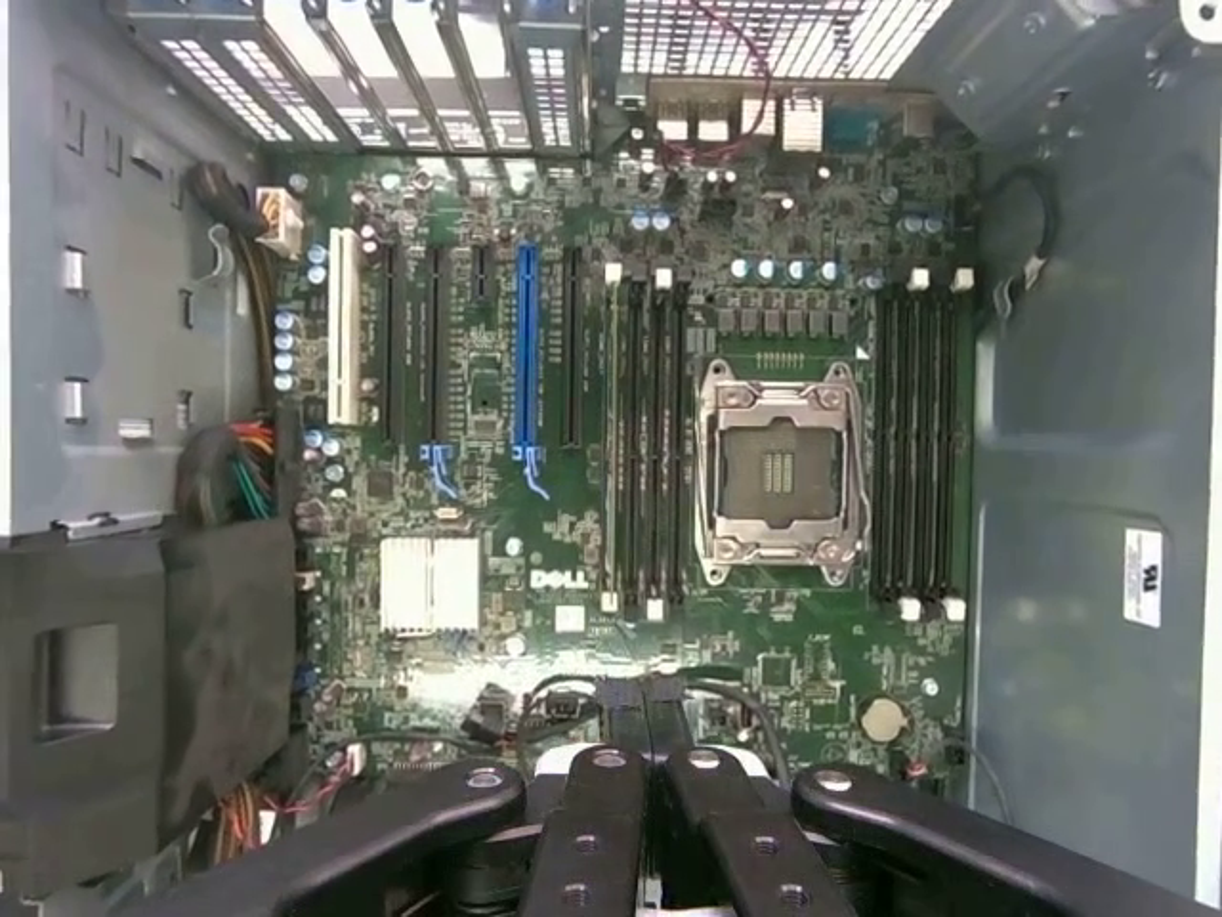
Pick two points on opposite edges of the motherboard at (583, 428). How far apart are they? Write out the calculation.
Actual span ≈ 31.0 cm
Edge pixels: (305, 426), (969, 433)
Span in the image = √((969 - 305)² + (433 - 426)²) = 664 px
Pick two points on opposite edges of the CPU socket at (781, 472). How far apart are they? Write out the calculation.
Actual span ≈ 8.4 cm
Edge pixels: (781, 563), (783, 382)
Span in the image = √((783 - 781)² + (563 - 382)²) = 181 px
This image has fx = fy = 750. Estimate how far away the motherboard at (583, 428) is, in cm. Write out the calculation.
Distance = focal length × actual span / span in the image = 750 × 31.0 / 664 = 35.0 cm
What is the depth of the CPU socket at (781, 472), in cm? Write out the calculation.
Distance = focal length × actual span / span in the image = 750 × 8.4 / 181 = 34.8 cm
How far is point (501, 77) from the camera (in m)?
0.275
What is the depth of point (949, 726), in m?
0.357
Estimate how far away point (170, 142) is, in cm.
27.3
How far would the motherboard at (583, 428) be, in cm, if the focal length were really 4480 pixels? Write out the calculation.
Distance = focal length × actual span / span in the image = 4480 × 31.0 / 664 = 209.2 cm
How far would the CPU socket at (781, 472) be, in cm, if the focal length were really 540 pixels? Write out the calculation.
Distance = focal length × actual span / span in the image = 540 × 8.4 / 181 = 25.1 cm
